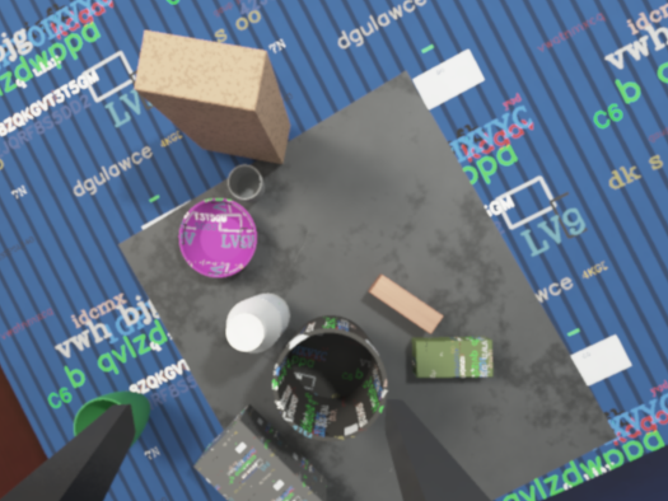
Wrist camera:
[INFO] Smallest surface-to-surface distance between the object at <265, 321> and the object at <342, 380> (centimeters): 1.0
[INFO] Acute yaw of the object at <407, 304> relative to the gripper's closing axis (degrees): 35
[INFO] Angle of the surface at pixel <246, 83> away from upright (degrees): 90
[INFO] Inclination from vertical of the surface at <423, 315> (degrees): 90
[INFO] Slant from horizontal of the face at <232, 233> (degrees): 0
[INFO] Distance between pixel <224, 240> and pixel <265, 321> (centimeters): 12.9
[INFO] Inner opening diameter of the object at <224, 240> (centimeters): 7.6
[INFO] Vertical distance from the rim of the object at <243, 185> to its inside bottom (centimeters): 2.7
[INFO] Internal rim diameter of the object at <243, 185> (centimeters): 3.2
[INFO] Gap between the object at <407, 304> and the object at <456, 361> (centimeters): 0.7
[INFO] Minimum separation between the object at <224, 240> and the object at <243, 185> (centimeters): 0.5
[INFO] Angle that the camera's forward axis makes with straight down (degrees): 2
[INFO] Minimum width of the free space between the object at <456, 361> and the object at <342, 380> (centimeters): 3.9
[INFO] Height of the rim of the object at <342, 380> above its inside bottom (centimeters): 9.5
